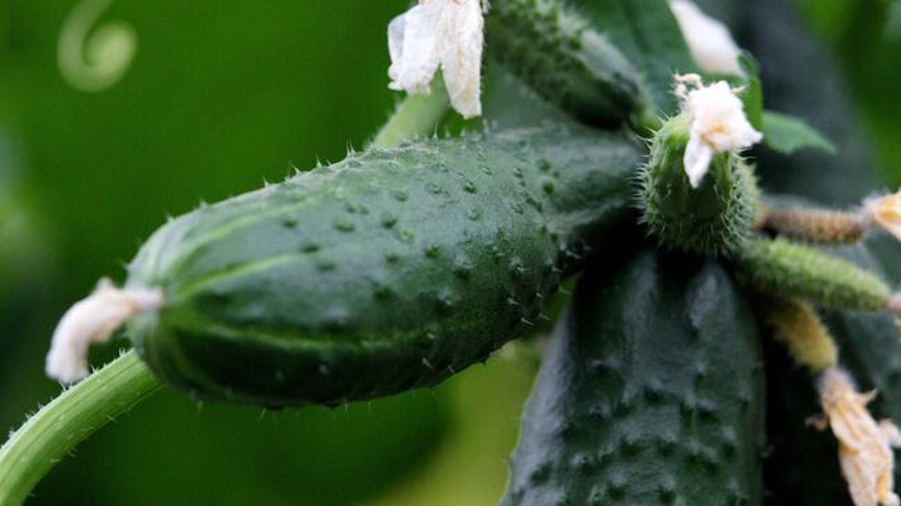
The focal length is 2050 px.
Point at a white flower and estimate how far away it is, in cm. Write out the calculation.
Pixel: (94, 326)
Edge pixels: (46, 369), (139, 289)
Apparent size = sqrt((139 - 46)**2 + (369 - 289)**2) = 123 px
Physical size ~ 1.9 cm
Distance = focal length * physical size / apparent size = 2050 * 1.9 / 123 = 31.7 cm
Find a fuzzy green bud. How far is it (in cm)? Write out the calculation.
Pixel: (810, 276)
Edge pixels: (736, 255), (887, 298)
Apparent size = sqrt((887 - 736)**2 + (298 - 255)**2) = 157 px
Physical size ~ 3.1 cm
Distance = focal length * physical size / apparent size = 2050 * 3.1 / 157 = 40.5 cm
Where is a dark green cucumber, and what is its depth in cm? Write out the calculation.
Pixel: (377, 265)
Edge pixels: (136, 344), (631, 182)
Apparent size = sqrt((631 - 136)**2 + (344 - 182)**2) = 521 px
Physical size ~ 8.8 cm
Distance = focal length * physical size / apparent size = 2050 * 8.8 / 521 = 34.6 cm
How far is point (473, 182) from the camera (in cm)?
37.3
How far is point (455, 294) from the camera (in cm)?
35.3
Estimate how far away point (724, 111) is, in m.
0.355
